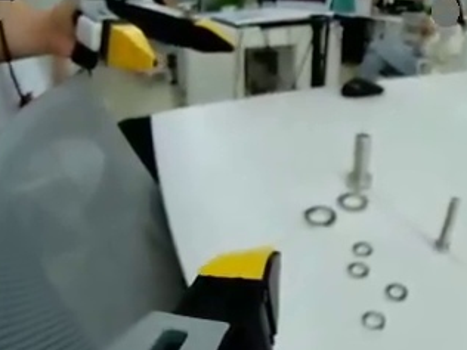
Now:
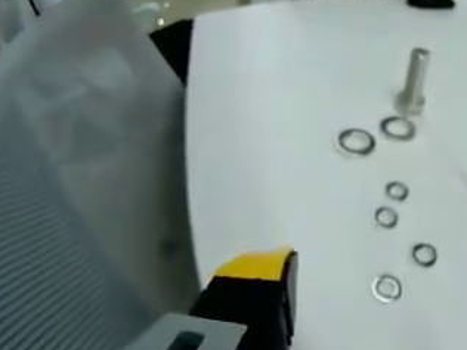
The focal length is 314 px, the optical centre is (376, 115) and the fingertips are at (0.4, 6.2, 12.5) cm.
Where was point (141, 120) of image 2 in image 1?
[123, 211]
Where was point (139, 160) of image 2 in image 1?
[120, 258]
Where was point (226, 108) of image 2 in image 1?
[200, 200]
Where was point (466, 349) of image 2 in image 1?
out of view
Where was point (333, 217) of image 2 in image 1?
[314, 275]
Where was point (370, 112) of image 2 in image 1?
[326, 191]
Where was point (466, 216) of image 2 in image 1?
[423, 258]
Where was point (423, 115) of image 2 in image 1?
[372, 188]
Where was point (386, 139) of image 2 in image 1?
[344, 211]
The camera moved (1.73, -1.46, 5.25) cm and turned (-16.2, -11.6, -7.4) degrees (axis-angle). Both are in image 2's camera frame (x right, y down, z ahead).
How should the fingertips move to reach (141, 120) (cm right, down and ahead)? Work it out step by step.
Match in image 1: (123, 211)
Lens distortion: too large to triangulate
Depth ≈ 23.6 cm
Right of the camera ≈ -22.3 cm
Down from the camera ≈ 0.5 cm
Offset = (right, down, depth) - fingertips = (-22.3, 0.5, 23.6) - (0.4, 6.2, 12.5) = (-22.7, -5.7, 11.1) cm
Is that point where the fingertips would close? no
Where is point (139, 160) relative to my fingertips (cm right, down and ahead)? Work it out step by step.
Match in image 1: (120, 258)
Lens distortion: too large to triangulate
Depth ≈ 21.0 cm
Right of the camera ≈ -20.2 cm
Down from the camera ≈ 3.8 cm
Offset = (right, down, depth) - fingertips = (-20.2, 3.8, 21.0) - (0.4, 6.2, 12.5) = (-20.6, -2.4, 8.5) cm
Is that point where the fingertips would close? no
